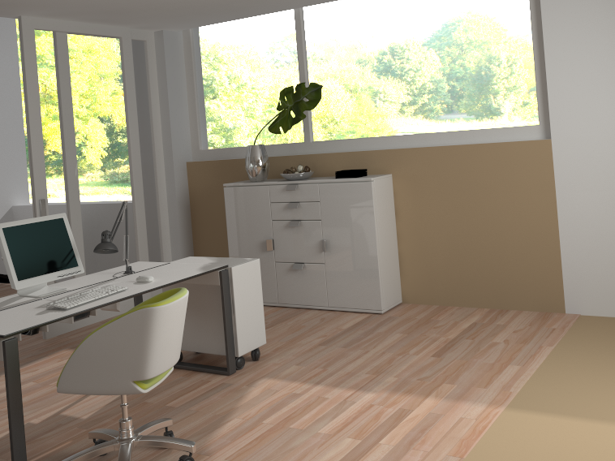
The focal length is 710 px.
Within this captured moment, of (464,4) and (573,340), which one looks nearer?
(573,340)

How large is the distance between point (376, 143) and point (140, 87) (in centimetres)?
242

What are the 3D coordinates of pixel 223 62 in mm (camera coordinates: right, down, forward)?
(-831, -1653, 6908)

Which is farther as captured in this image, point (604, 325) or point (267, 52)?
point (267, 52)

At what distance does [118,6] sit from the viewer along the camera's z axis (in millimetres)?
5569

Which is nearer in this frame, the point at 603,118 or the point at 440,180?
the point at 603,118

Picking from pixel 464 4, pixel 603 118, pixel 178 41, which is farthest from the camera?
pixel 178 41

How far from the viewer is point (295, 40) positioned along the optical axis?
643 centimetres

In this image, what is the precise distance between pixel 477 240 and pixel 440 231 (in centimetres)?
31

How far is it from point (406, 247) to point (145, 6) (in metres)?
2.93

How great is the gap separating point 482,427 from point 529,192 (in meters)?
2.34

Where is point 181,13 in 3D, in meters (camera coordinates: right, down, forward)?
(-1.10, -1.88, 6.06)

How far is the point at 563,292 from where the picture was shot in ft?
17.8

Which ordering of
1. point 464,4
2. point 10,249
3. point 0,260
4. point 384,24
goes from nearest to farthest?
point 10,249 → point 464,4 → point 384,24 → point 0,260

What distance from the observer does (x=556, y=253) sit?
5.39 m

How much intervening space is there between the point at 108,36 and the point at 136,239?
1.91 meters

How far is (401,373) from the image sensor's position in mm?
4458

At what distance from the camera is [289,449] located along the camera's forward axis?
3571mm

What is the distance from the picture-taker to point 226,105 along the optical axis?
6969mm

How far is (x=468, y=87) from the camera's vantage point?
5.63 m

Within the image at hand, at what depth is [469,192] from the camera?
567 cm

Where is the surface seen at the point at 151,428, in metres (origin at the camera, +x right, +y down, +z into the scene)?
(-0.75, 0.93, 3.59)

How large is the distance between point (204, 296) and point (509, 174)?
2482mm
